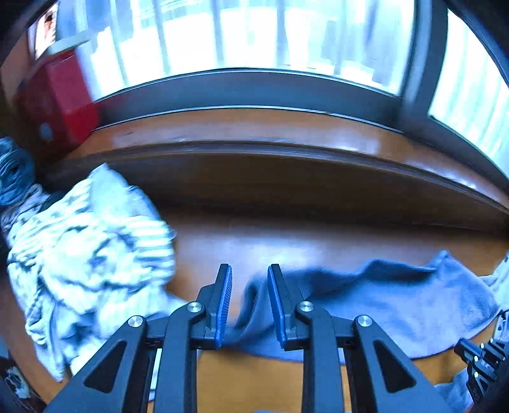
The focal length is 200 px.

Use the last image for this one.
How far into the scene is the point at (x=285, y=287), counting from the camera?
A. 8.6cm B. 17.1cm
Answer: A. 8.6cm
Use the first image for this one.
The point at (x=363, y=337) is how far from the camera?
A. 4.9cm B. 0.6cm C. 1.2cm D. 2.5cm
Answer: A. 4.9cm
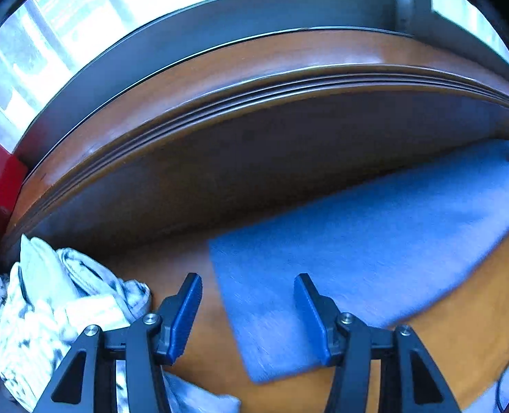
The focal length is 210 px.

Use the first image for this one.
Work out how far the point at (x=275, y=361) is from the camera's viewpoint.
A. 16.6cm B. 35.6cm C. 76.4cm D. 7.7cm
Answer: A. 16.6cm
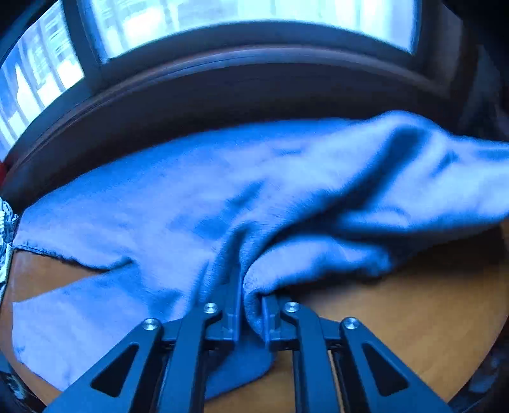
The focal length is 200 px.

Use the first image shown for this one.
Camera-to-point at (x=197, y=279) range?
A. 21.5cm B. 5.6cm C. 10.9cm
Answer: A. 21.5cm
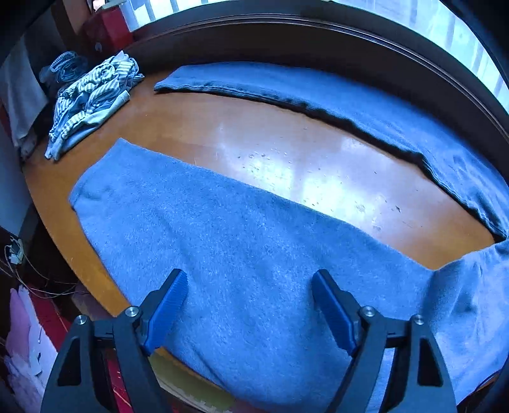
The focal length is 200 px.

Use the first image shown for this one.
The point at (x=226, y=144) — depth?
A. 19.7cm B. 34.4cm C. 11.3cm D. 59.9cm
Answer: A. 19.7cm
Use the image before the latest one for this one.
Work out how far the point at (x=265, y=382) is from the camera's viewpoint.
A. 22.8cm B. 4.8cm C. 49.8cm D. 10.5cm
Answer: D. 10.5cm
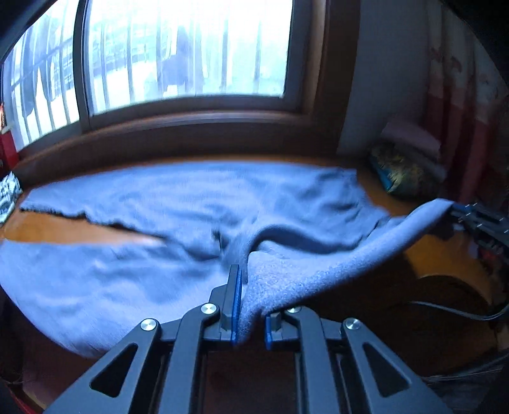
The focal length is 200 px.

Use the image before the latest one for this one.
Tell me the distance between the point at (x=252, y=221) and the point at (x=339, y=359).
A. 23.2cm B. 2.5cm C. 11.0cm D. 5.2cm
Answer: C. 11.0cm
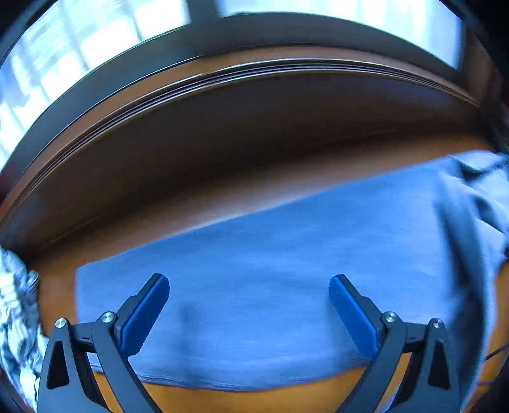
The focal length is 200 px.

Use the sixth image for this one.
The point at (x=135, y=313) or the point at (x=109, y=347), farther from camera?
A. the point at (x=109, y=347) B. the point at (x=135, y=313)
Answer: B. the point at (x=135, y=313)
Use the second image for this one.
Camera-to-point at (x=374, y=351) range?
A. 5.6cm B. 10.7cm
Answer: A. 5.6cm
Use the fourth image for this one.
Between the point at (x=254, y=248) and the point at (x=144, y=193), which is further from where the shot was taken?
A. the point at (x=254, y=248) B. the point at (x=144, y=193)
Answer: B. the point at (x=144, y=193)
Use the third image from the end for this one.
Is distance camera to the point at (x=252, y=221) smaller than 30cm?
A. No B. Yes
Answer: B. Yes
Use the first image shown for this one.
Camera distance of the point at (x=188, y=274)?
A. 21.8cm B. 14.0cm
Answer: A. 21.8cm
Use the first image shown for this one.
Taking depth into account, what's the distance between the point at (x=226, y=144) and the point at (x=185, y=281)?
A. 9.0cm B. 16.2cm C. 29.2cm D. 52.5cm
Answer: B. 16.2cm
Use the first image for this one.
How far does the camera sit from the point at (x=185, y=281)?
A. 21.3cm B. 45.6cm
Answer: A. 21.3cm
